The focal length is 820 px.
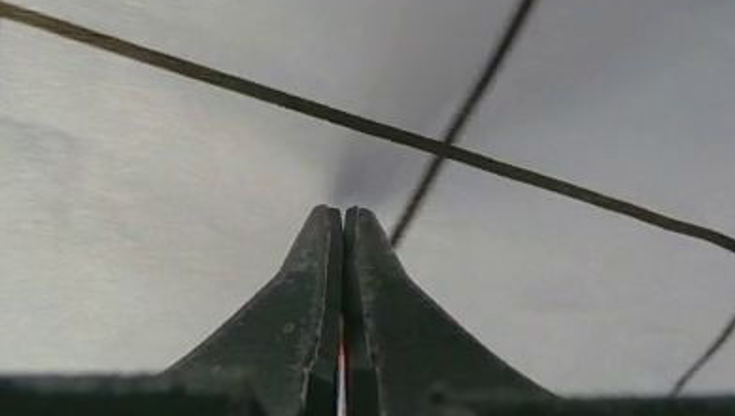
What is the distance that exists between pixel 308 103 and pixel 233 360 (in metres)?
0.07

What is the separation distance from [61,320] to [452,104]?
0.294 feet

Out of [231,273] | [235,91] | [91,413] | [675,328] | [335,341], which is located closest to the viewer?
[91,413]

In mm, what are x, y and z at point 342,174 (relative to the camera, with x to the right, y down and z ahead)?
(-5, -7, 155)

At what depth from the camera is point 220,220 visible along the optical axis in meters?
0.16

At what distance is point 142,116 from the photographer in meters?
0.14

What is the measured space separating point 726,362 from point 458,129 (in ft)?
0.31

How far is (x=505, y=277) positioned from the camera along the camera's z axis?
0.17m

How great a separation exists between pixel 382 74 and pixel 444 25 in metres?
0.01

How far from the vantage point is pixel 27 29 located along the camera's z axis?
0.13m

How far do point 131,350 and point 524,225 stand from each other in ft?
0.28

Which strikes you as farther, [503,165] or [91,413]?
[503,165]

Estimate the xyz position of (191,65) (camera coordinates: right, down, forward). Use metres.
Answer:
(-0.030, -0.025, 0.138)

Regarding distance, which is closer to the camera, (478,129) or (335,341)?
(335,341)

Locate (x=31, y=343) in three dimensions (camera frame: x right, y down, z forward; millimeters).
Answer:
(-69, 28, 169)

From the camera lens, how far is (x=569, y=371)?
194 mm

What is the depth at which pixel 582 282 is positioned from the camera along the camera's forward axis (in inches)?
6.94

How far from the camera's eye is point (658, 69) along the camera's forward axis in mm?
150

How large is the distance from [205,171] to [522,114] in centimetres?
6.0

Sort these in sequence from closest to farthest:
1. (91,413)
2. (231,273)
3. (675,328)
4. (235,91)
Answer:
(91,413)
(235,91)
(231,273)
(675,328)

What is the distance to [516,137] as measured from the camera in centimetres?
15.5

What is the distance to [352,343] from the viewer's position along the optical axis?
88mm

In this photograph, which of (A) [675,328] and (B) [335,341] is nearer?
(B) [335,341]
